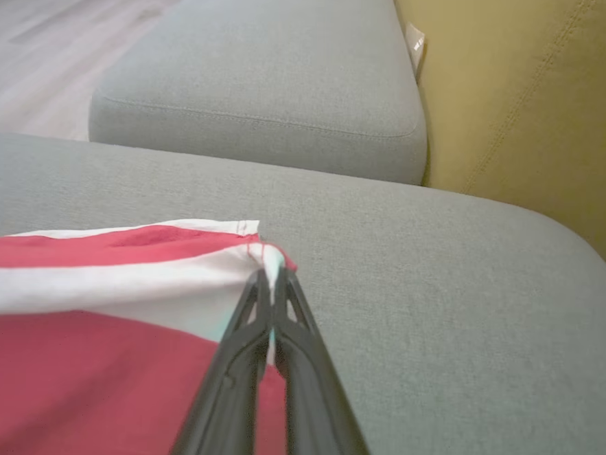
Prompt: Could you tell me how far apart the surface at (589, 428) and the surface at (288, 152) really are?
Response: 44.3 cm.

Prompt: Roughly how much farther back than the surface at (288, 152) is the surface at (71, 69)?
Response: 74.1 cm.

Prompt: From this vantage point, how far off is the surface at (589, 428)?
Response: 22.5 cm.

Prompt: Is the distance from the camera to the surface at (134, 18) greater than the distance to the surface at (65, 201)?
Response: Yes.

